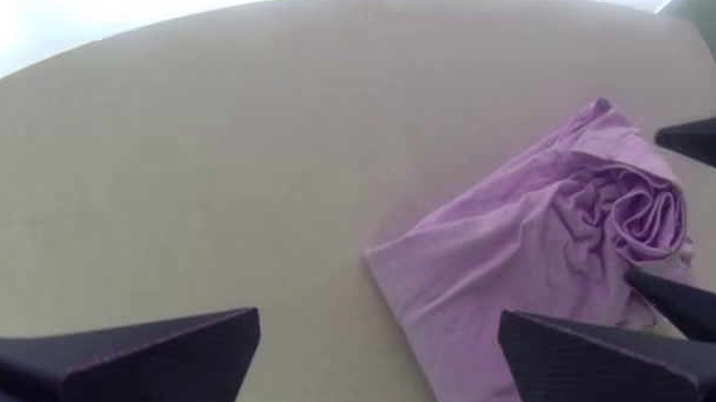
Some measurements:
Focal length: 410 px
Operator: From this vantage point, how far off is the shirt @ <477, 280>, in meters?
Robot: 0.255 meters
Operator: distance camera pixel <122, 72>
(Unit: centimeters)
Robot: 26.9 centimeters
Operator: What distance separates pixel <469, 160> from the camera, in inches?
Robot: 11.8 inches
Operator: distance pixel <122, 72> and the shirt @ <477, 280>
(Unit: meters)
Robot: 0.302 meters
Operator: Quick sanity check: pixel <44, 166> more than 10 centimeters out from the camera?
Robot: yes
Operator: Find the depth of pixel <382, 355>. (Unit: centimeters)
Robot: 24.5 centimeters
